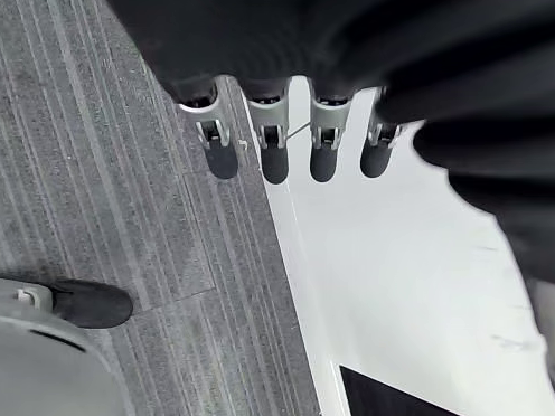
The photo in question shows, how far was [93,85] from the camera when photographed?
1.886ft

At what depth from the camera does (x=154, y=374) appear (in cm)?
57.5

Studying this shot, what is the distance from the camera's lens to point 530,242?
6.6 cm

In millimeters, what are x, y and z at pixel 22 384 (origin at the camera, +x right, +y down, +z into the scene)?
(-156, 109, 224)

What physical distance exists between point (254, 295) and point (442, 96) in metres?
0.631

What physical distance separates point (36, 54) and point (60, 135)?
12.0 centimetres

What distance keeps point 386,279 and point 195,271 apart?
1.144 ft

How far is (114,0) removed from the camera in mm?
68

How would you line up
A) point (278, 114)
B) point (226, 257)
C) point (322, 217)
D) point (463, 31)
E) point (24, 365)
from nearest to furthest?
point (463, 31), point (278, 114), point (24, 365), point (322, 217), point (226, 257)

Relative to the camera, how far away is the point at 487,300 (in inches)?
11.18

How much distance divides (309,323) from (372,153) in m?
0.561

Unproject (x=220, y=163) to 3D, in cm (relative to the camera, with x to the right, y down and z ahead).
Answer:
(-2.4, -2.0, 15.2)

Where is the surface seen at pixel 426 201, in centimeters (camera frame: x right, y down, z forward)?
(14.9, -0.7, 32.4)

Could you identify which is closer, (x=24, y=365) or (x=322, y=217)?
(x=24, y=365)

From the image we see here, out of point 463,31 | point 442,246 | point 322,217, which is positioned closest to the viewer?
point 463,31

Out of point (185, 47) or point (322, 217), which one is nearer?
point (185, 47)

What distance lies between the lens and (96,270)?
0.559 meters

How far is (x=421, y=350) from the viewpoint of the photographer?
0.376 m

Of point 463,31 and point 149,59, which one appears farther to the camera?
point 149,59

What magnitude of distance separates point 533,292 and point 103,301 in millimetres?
572

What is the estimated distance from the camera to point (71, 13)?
1.853 feet

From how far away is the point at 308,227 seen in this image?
56.7 cm

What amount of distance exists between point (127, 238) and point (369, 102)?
433 millimetres
